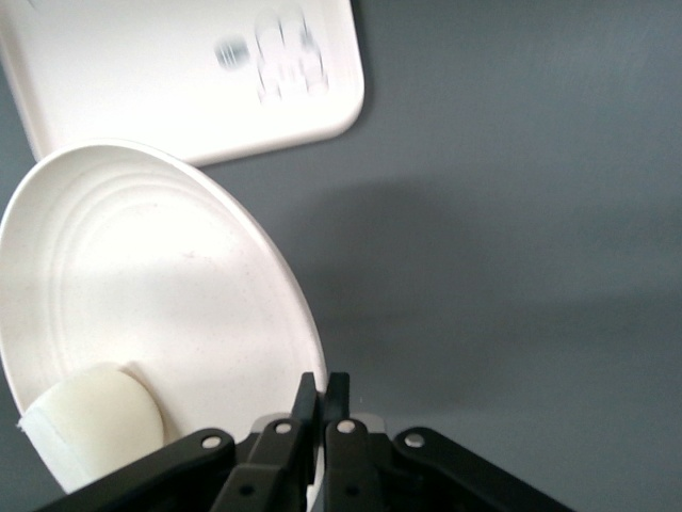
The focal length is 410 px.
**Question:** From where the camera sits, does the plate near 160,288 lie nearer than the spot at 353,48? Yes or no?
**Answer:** Yes

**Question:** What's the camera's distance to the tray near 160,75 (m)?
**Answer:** Approximately 0.353 m.

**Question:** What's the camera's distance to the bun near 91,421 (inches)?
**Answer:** About 8.1 in from the camera.

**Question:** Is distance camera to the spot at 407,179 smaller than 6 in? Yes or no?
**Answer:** No

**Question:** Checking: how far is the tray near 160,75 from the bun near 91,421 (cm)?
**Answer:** That's roughly 28.4 cm.

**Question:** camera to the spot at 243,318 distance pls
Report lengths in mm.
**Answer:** It's about 200 mm away.

